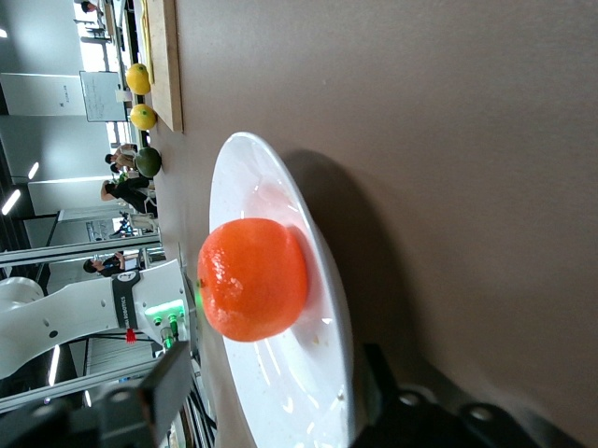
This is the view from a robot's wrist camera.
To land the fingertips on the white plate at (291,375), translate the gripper 0 inches right, 2 inches down and 3 inches forward.
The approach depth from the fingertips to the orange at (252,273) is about 1 inch.
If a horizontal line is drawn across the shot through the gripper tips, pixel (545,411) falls below it.
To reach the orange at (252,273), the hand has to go left.
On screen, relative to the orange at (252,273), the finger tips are lower.
